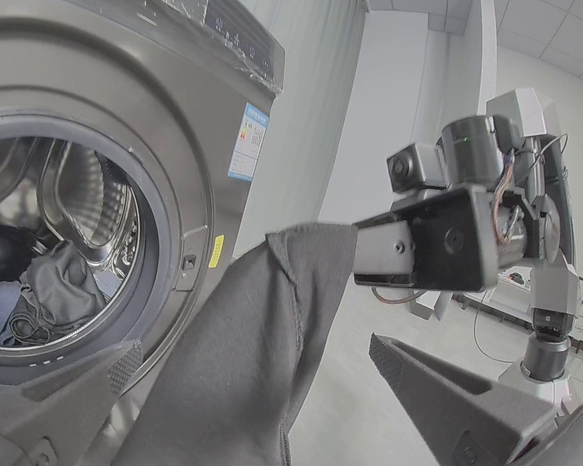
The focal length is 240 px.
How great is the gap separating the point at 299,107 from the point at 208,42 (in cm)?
141.5

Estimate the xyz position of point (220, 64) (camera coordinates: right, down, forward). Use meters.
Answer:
(-0.079, -0.204, 0.243)

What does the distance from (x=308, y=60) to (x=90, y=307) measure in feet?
5.653

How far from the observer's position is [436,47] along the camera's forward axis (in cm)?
209.3

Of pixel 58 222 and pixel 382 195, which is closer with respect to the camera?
pixel 58 222

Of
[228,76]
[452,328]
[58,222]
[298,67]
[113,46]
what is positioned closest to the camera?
[113,46]

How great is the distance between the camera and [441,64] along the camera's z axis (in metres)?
2.099

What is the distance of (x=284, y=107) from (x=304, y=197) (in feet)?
2.766

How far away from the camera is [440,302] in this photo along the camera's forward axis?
163.2cm

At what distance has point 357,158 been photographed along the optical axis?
2334 millimetres

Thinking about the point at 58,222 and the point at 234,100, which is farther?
the point at 58,222

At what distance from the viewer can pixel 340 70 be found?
1.888 m

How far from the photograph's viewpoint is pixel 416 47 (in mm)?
2052

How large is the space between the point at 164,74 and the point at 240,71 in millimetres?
117

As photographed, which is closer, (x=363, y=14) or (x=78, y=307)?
(x=78, y=307)

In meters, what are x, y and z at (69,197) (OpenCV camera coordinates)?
(-0.441, -0.069, 0.357)

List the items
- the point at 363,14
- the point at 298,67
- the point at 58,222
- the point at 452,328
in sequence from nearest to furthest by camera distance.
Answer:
the point at 58,222 < the point at 298,67 < the point at 452,328 < the point at 363,14

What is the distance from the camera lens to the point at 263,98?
338 mm

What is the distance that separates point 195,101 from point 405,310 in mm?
1926

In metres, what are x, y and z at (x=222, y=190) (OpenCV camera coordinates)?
(-0.099, -0.062, 0.335)

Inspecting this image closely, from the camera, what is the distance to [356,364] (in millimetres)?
953

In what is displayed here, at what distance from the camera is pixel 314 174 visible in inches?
80.41

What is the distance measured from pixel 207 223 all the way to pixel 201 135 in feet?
0.420
